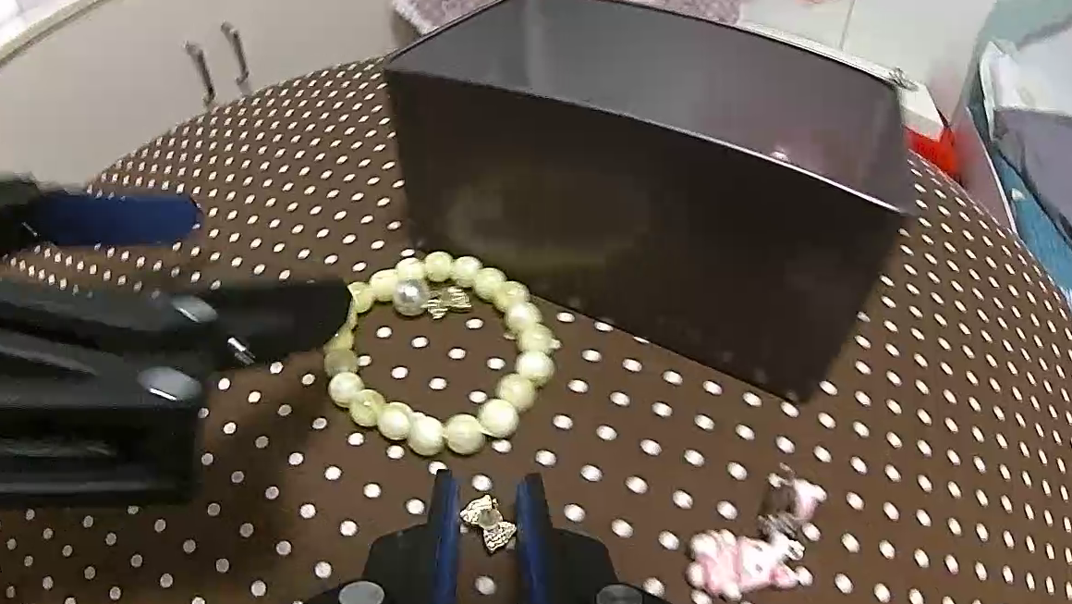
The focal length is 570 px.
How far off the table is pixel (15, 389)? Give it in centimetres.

7.8 cm.

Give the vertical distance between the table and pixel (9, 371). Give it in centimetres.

8.0 cm.

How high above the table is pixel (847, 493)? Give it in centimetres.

0.0 cm.

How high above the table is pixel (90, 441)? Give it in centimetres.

6.6 cm.

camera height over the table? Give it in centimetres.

12.5 cm.

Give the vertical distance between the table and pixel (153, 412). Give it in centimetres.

6.9 cm.

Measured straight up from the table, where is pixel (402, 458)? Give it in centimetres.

0.0 cm.

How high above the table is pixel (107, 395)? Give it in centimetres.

7.1 cm.

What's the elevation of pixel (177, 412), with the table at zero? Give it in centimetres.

6.8 cm.

